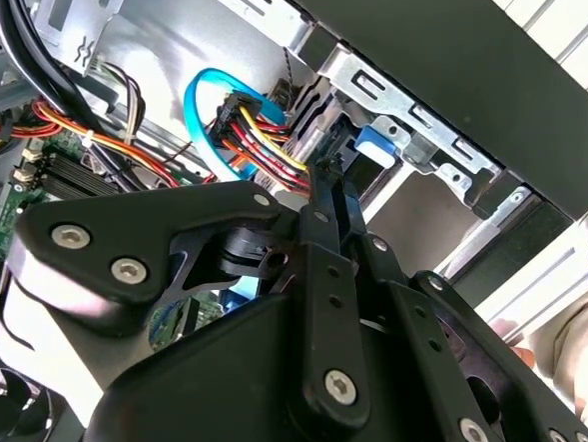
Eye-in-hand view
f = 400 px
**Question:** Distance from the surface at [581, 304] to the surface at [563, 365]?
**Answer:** Somewhere around 0.110m.

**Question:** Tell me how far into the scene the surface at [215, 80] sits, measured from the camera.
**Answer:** Roughly 0.184m from the viewpoint.

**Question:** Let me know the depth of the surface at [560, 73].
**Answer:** Roughly 0.131m from the viewpoint.

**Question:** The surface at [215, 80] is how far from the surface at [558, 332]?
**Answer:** That's roughly 0.659m.

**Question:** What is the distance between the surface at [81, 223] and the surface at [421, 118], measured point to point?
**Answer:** That's roughly 0.116m.

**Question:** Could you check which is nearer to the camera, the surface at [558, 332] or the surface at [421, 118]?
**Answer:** Looks like the surface at [421, 118].

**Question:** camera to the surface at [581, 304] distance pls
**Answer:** I'd estimate 0.560m.

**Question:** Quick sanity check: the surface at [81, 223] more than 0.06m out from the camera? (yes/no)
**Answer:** yes

